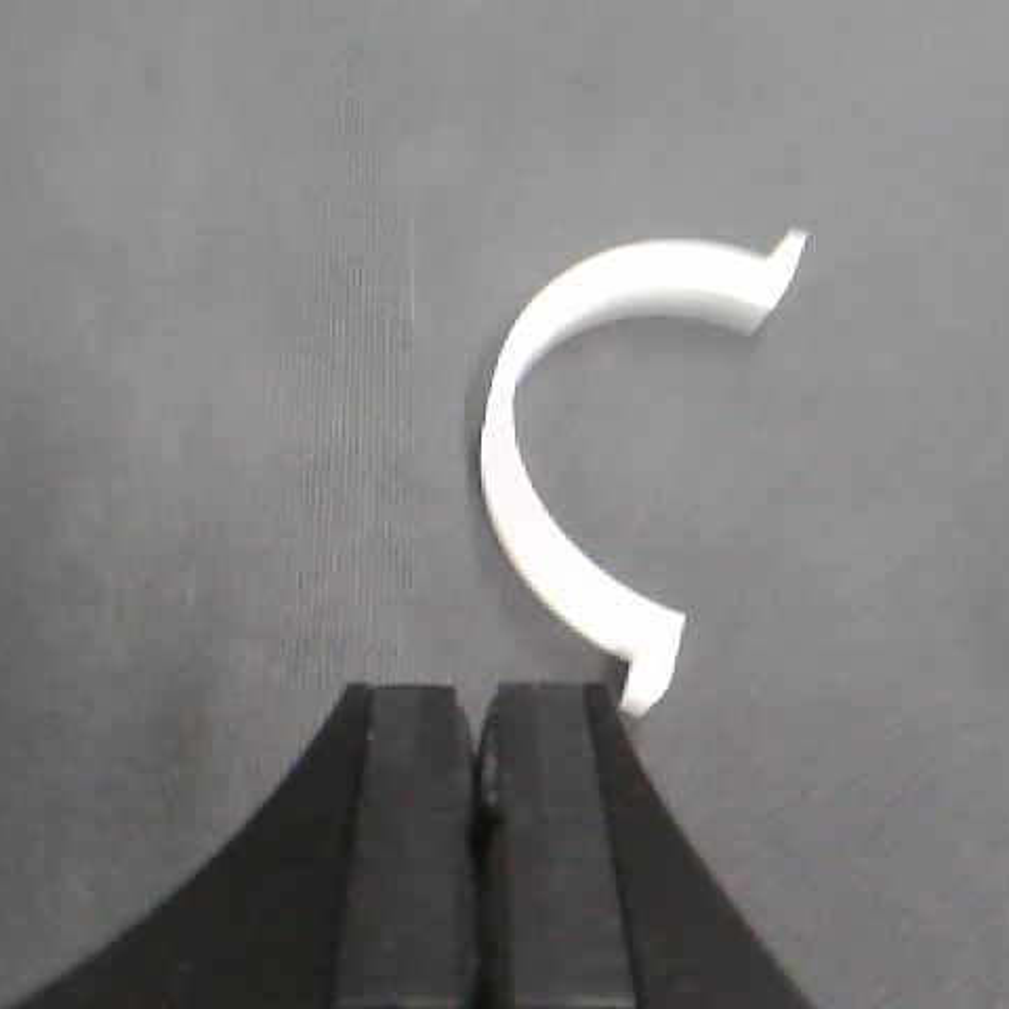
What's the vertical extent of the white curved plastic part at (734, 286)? About 3 cm
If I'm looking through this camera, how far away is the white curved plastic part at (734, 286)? About 40 cm
